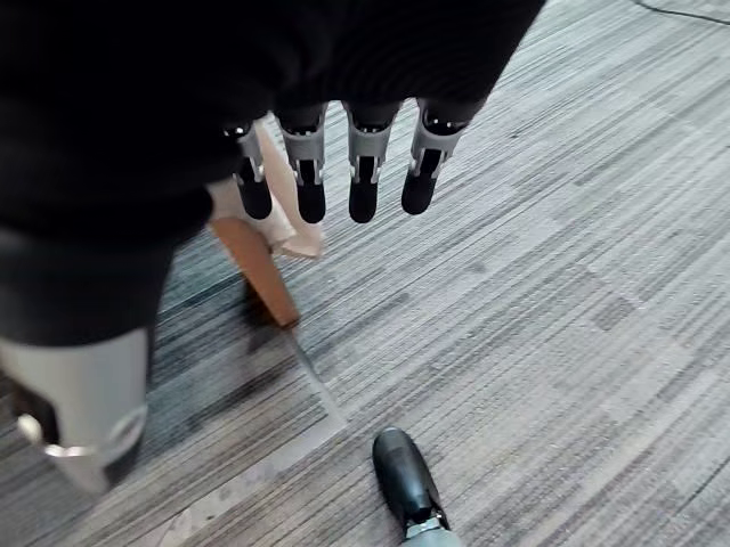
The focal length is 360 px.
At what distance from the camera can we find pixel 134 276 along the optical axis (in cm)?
11.8

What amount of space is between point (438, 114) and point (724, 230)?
955mm

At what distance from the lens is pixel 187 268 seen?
73.6 cm

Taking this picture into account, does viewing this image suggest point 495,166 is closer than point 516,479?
No

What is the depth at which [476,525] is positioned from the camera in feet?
1.74

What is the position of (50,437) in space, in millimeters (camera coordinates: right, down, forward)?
(-135, 63, 157)

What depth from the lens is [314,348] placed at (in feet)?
2.15

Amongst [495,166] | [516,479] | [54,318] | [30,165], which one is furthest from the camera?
[495,166]

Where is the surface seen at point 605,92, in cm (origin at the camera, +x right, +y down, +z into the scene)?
(63.8, -51.8, 91.9)

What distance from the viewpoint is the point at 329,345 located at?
25.91 inches

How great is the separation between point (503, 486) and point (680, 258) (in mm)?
575

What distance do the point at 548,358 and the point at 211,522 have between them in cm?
60.6

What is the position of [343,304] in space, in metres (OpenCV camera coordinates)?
(-0.026, 0.021, 0.693)

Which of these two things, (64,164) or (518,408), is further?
(518,408)

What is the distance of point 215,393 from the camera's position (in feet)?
2.04

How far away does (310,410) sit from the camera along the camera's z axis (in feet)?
1.99

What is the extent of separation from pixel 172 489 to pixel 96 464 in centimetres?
46.7

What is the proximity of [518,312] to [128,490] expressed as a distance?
719 millimetres

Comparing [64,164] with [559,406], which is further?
[559,406]

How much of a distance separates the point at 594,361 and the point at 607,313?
10.2 centimetres

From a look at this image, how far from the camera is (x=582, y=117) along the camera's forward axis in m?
0.89

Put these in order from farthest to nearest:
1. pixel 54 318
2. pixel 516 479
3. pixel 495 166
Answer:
pixel 495 166 > pixel 516 479 > pixel 54 318

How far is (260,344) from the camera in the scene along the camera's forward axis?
661 millimetres
